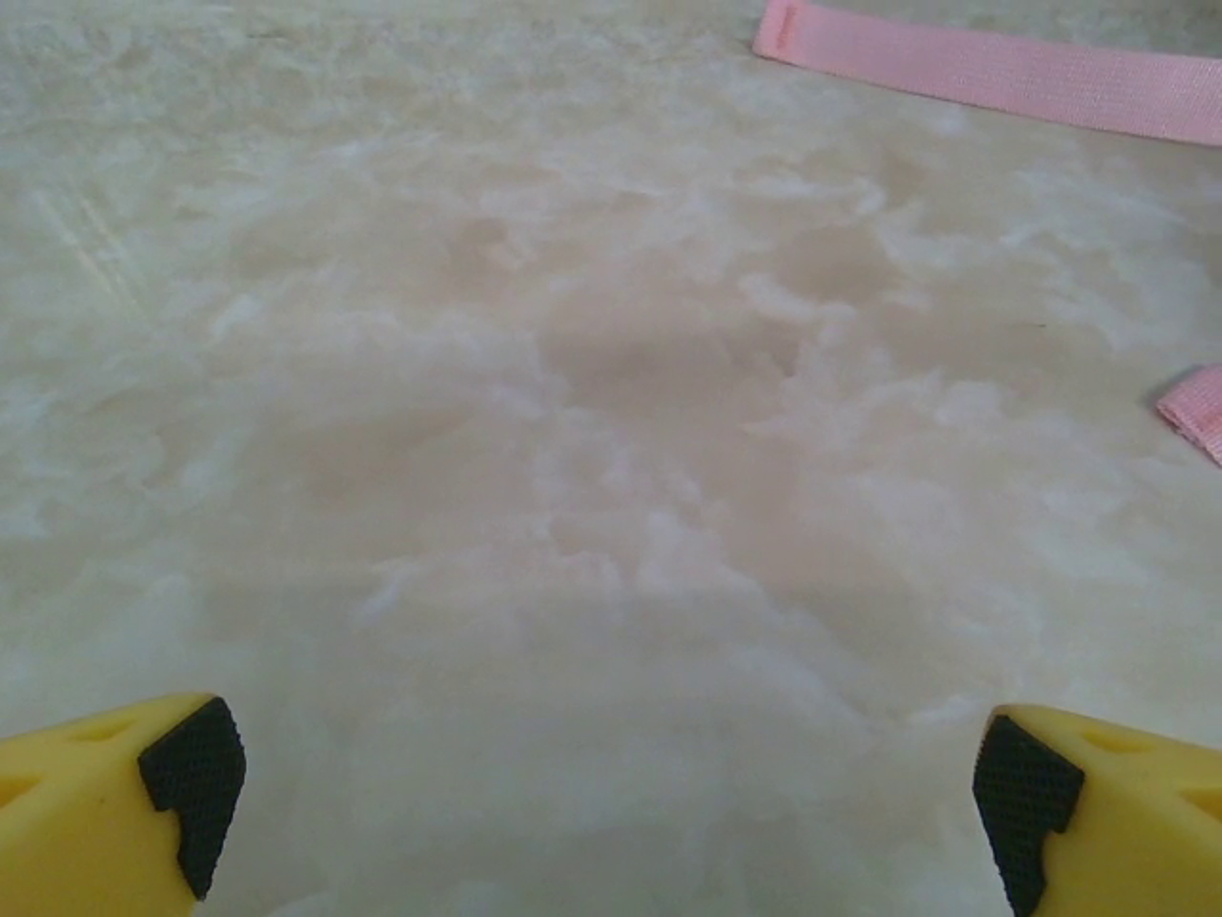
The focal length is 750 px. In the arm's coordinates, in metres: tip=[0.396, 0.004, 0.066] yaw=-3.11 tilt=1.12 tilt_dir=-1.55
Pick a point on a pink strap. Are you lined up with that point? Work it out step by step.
Pink strap: at (993, 67)
Where the gripper would land if lowered vertically: (596, 836)
Gap right in the picture ~ 0.143 m
Gap up in the picture ~ 0.257 m
Picture right, in the arm's axes = (cos(yaw), sin(yaw)) = (cos(-3.11), sin(-3.11)) = (-1.000, -0.032)
Picture up, in the arm's axes = (-sin(yaw), cos(yaw)) = (0.032, -1.000)
Move = gap right * picture right + gap up * picture up = 0.143 * (-1.000, -0.032) + 0.257 * (0.032, -1.000) = (-0.135, -0.262) m
Goal = tip + move = (0.396, 0.004) + (-0.135, -0.262) = (0.261, -0.258) m
Distance to move = sqrt((-0.135)**2 + (-0.262)**2) = 0.295 m
Lined up (within 0.02 m)? 0.295 >= 0.02, so no
